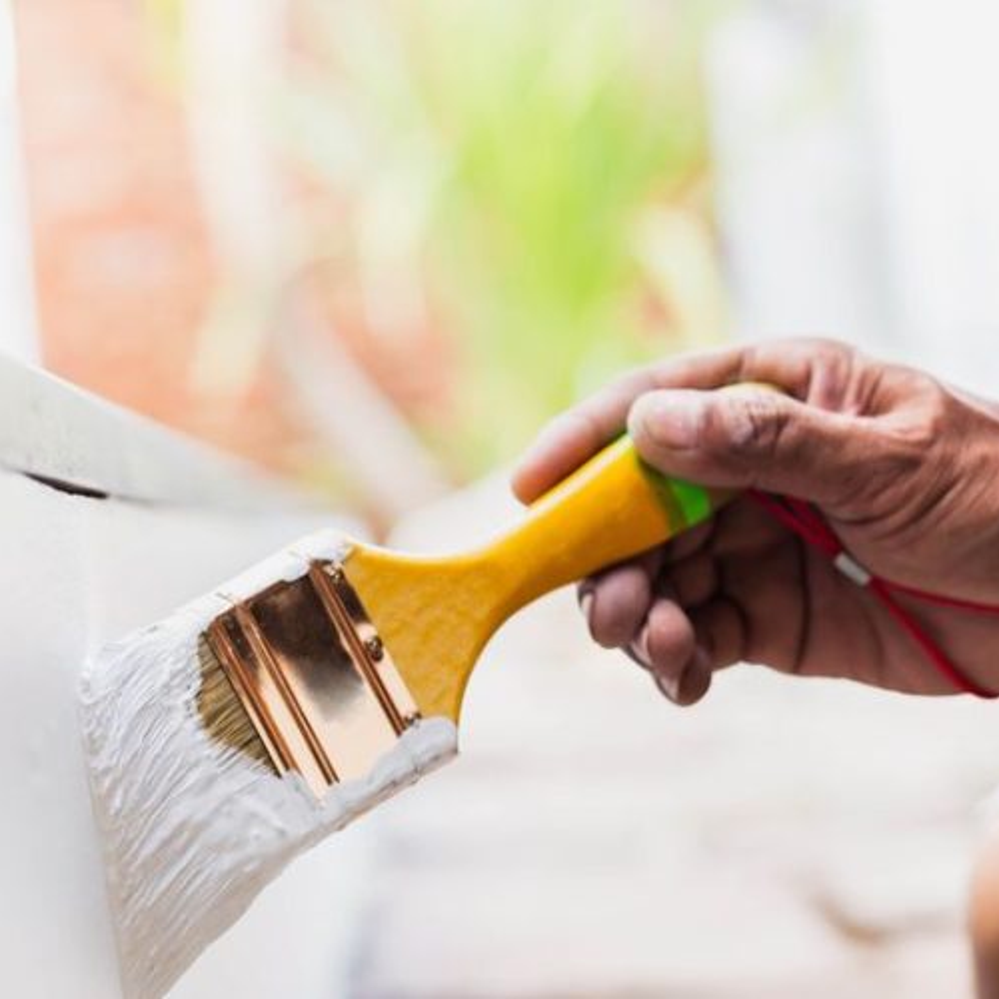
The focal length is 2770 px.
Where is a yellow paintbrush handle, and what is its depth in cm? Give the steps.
Position in the image: (596, 522)
Endpoints: (494, 572), (776, 390)
Size in pixels = √((776 - 494)² + (572 - 390)²) = 336 px
Physical size ≈ 8.2 cm
Depth = focal length · physical size / size in pixels = 2770 · 8.2 / 336 = 67.6 cm
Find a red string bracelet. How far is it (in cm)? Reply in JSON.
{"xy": [914, 628], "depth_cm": 74.2}
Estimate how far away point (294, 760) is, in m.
0.571
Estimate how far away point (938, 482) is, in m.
0.673
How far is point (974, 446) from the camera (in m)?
0.677
